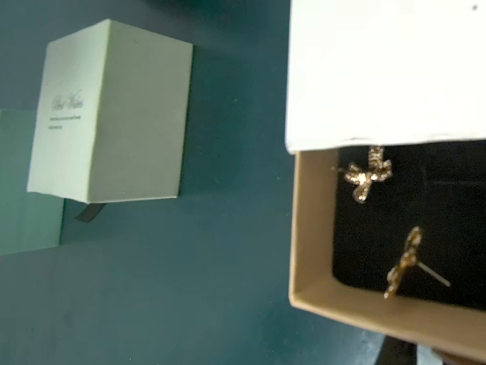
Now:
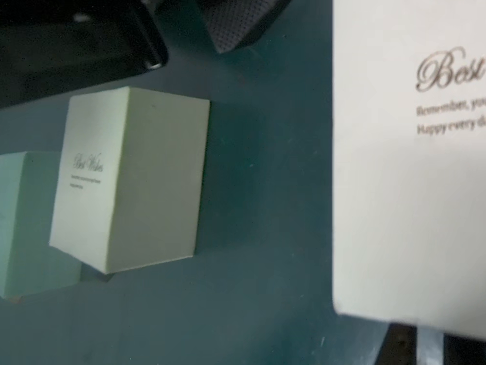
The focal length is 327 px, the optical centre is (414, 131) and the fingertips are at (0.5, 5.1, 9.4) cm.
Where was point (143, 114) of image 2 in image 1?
[124, 48]
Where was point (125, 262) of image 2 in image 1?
[109, 194]
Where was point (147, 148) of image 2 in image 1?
[129, 83]
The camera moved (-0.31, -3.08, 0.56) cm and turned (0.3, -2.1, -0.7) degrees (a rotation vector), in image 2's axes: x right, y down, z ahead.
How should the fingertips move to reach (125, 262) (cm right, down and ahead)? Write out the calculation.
Match in image 1: (109, 194)
Lens distortion: small
Without the rotation = (109, 194) rotated by (-0.3, 2.1, 0.7) degrees = (130, 190)
Disparity in y = 190 − 262 = -72 px
Pixels from centre = 190 − 131 = 59 px
Depth = (focal length × move down − pixels from centre × move ahead) ÷ disparity = (327 × (-3.08) − 59 × 0.56) ÷ (-72) = (-1007.16 − 33.04) ÷ (-72) = -1040.2 ÷ (-72) = 14.4 cm
Right of the camera ≈ -12.8 cm
Down from the camera ≈ 5.4 cm
Offset = (right, down, depth) − fingertips = (-12.8, 5.4, 14.4) − (0.5, 5.1, 9.4) = (-13.3, 0.3, 5.0) cm
Between the fingers? no
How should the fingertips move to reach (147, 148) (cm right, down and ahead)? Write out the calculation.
Match in image 1: (129, 83)
Lens distortion: small
Without the rotation = (129, 83) rotated by (-0.3, 2.1, 0.7) degrees = (150, 83)
Disparity in y = 83 − 148 = -65 px
Pixels from centre = 83 − 131 = -48 px
Depth = (focal length × move down − pixels from centre × move ahead) ÷ disparity = (327 × (-3.08) − (-48) × 0.56) ÷ (-65) = (-1007.16 − (-26.88)) ÷ (-65) = -980.28 ÷ (-65) = 15.1 cm
Right of the camera = (x − centre x) × depth ÷ focal length = (147 − 414) × 15.1 ÷ 327 = -12.3 cm
Down from the camera = (y − centre y) × depth ÷ focal length = (148 − 131) × 15.1 ÷ 327 = 0.8 cm
Offset = (right, down, depth) − fingertips = (-12.3, 0.8, 15.1) − (0.5, 5.1, 9.4) = (-12.8, -4.3, 5.7) cm
Between the fingers? no
